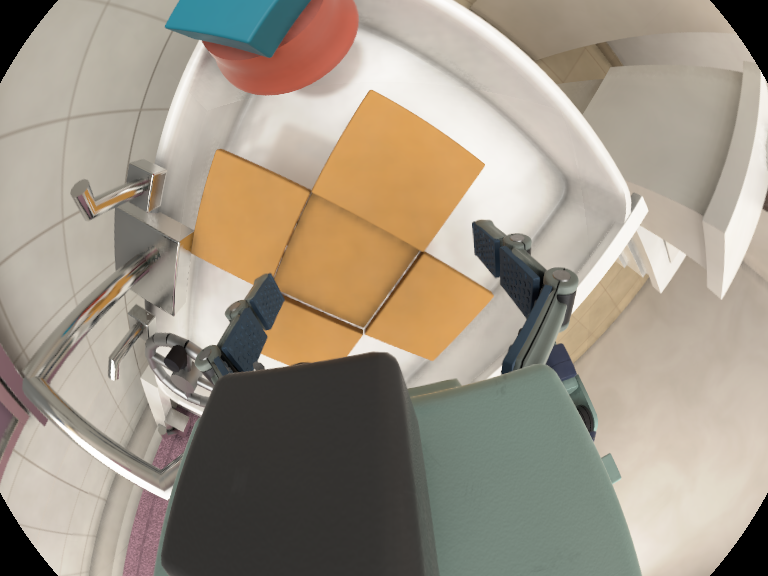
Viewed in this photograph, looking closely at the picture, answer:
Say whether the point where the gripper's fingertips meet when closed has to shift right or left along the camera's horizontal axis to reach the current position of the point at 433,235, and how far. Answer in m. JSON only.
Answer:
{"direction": "right", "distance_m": 0.051}

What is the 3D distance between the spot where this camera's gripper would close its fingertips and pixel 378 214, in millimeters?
57

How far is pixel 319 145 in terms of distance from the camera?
27.7 centimetres

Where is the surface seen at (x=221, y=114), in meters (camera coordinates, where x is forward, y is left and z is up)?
(0.205, 0.179, 0.191)

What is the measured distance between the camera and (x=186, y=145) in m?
0.179

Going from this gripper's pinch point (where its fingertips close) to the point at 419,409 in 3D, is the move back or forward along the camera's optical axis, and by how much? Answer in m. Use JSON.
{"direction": "back", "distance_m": 0.125}

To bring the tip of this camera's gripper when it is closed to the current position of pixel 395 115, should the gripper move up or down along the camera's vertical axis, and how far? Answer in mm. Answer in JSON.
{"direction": "up", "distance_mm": 111}

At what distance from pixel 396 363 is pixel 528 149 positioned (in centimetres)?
37.1

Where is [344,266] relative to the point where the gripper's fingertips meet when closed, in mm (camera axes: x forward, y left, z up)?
(72, 29, 3)

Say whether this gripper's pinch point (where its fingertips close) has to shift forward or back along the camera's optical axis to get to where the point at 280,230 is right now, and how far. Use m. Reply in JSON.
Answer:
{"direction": "forward", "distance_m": 0.039}

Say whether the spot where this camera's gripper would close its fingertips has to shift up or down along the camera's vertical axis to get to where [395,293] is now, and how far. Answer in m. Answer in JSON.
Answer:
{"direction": "down", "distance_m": 0.022}

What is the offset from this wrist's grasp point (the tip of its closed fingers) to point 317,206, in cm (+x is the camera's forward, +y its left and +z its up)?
(4.0, 4.8, 5.2)

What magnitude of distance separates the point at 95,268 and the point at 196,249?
545mm

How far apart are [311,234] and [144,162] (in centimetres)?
17.4

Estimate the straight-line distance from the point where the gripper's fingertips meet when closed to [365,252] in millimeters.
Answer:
68

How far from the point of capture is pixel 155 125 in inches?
14.52

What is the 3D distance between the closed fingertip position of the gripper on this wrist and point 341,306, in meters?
0.109

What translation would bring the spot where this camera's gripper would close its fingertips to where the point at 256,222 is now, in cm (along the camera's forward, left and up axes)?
(3.3, 10.2, 4.0)

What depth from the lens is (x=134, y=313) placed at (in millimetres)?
210

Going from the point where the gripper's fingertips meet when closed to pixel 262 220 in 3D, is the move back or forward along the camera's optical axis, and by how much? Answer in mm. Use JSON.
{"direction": "forward", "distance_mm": 33}
